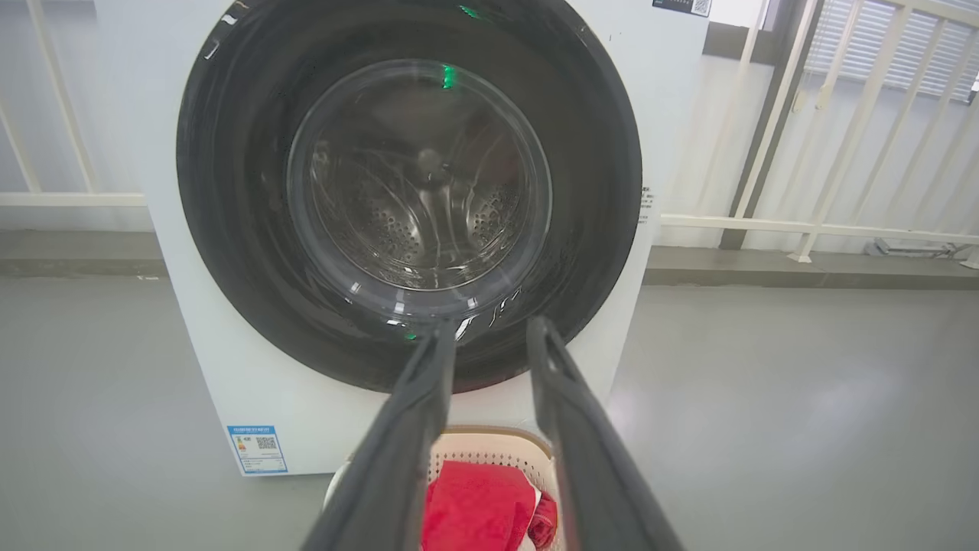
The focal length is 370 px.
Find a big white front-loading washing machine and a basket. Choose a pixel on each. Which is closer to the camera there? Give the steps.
Big white front-loading washing machine: pixel (402, 155), depth ~ 43.1 cm
Basket: pixel (474, 445), depth ~ 53.8 cm
Compare the depths: 43.1 < 53.8
Closer: big white front-loading washing machine
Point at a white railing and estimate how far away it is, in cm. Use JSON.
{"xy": [831, 216], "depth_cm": 146.4}
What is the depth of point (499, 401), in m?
0.553
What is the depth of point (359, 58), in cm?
34.9
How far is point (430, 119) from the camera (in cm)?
40.5
